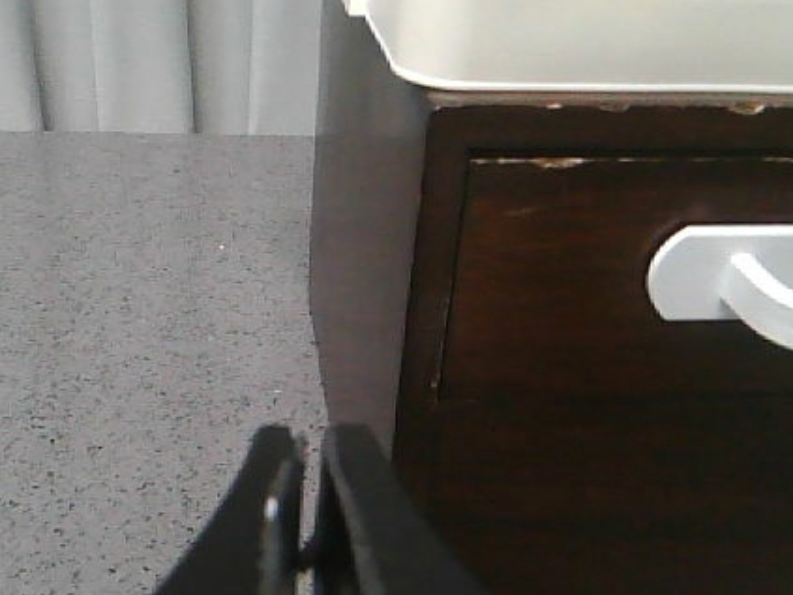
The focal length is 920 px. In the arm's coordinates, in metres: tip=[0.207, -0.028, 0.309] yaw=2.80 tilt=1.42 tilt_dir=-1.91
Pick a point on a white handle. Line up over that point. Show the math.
White handle: pixel (784, 295)
Where the gripper would land: below the picture
Gap right in the picture ≈ 0.125 m
Gap up in the picture ≈ 0.117 m
Picture right, in the arm's axes = (cos(yaw), sin(yaw)) = (cos(2.80), sin(2.80)) = (-0.942, 0.335)
Picture up, in the arm's axes = (-sin(yaw), cos(yaw)) = (-0.335, -0.942)
Move = gap right * picture right + gap up * picture up = 0.125 * (-0.942, 0.335) + 0.117 * (-0.335, -0.942) = (-0.157, -0.068) m
Target = tip + move = (0.207, -0.028) + (-0.157, -0.068) = (0.050, -0.096) m
Length of the move = sqrt((-0.157)^2 + (-0.068)^2) = 0.171 m
Lined up before moving (within 0.02 m)? 0.171 >= 0.02, so no
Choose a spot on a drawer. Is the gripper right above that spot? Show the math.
Drawer: pixel (597, 417)
Where the gripper would land: below the picture
Gap right in the picture ≈ 0.091 m
Gap up in the picture ≈ 0.134 m
Picture right, in the arm's axes = (cos(yaw), sin(yaw)) = (cos(2.80), sin(2.80)) = (-0.942, 0.335)
Picture up, in the arm's axes = (-sin(yaw), cos(yaw)) = (-0.335, -0.942)
Move = gap right * picture right + gap up * picture up = 0.091 * (-0.942, 0.335) + 0.134 * (-0.335, -0.942) = (-0.131, -0.096) m
Target = tip + move = (0.207, -0.028) + (-0.131, -0.096) = (0.076, -0.124) m
Length of the move = sqrt((-0.131)^2 + (-0.096)^2) = 0.162 m
Lined up (within 0.02 m)? 0.162 >= 0.02, so no
